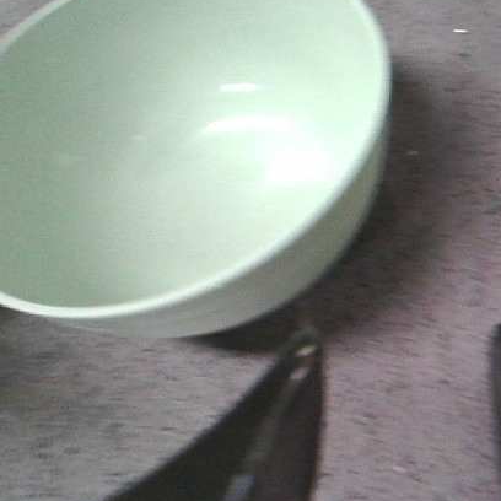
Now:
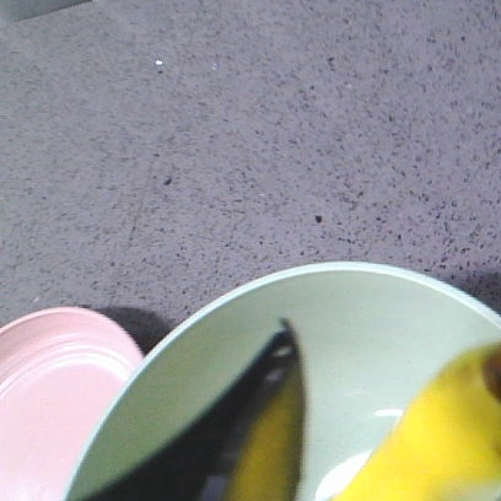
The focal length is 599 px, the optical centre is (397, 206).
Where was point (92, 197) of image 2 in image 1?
out of view
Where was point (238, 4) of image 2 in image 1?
out of view
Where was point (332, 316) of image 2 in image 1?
[206, 8]
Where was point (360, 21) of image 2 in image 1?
out of view
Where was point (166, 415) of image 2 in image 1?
[60, 66]
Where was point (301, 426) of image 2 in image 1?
on the gripper
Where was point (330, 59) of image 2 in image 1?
out of view
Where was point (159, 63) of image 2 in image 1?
out of view
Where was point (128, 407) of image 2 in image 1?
[33, 42]
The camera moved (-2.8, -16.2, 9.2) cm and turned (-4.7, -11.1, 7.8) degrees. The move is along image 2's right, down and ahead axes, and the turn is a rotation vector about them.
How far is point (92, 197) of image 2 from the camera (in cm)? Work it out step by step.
In image 1: out of view, so can't triangulate
Depth ≈ 44.0 cm
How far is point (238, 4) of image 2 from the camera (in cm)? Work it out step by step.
In image 1: out of view, so can't triangulate
Depth ≈ 48.1 cm
